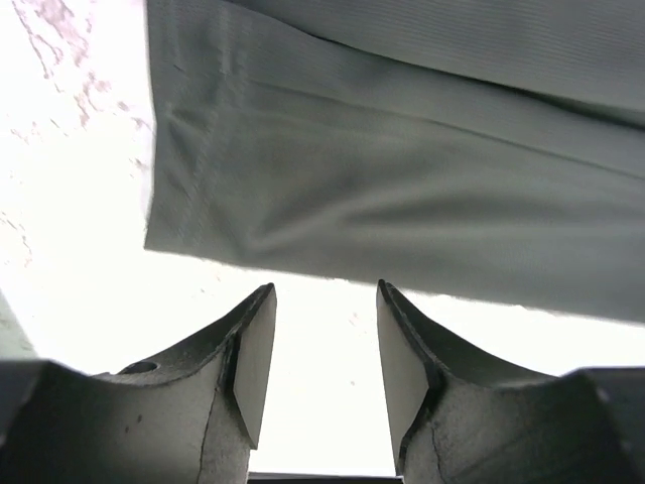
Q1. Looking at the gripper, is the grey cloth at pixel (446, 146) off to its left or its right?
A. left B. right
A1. B

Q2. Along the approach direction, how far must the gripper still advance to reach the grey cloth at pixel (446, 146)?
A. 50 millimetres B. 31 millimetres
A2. A

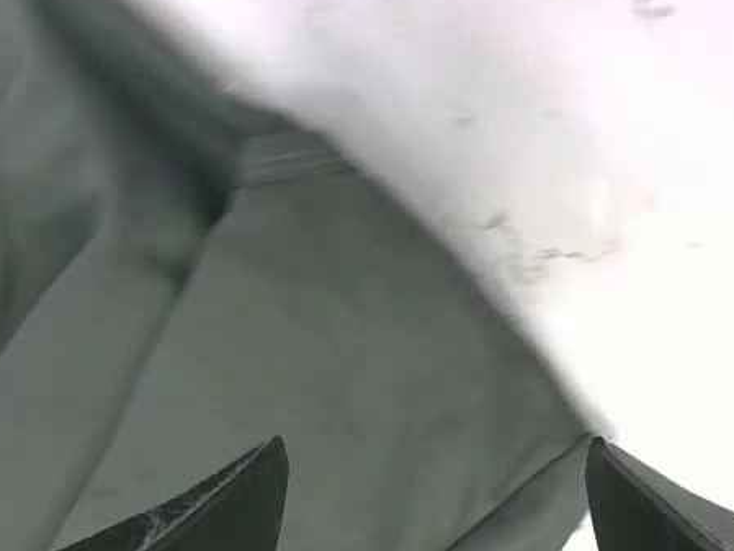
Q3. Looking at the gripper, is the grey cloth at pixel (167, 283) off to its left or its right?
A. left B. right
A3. A

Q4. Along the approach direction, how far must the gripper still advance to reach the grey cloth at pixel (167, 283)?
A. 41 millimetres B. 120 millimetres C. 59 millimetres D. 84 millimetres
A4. D

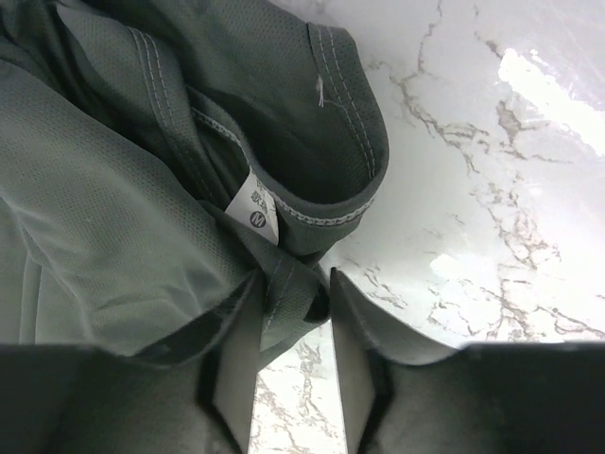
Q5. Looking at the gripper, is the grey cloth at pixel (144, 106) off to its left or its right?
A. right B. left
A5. B

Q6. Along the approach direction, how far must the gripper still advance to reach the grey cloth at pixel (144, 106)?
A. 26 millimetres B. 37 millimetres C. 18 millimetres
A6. B

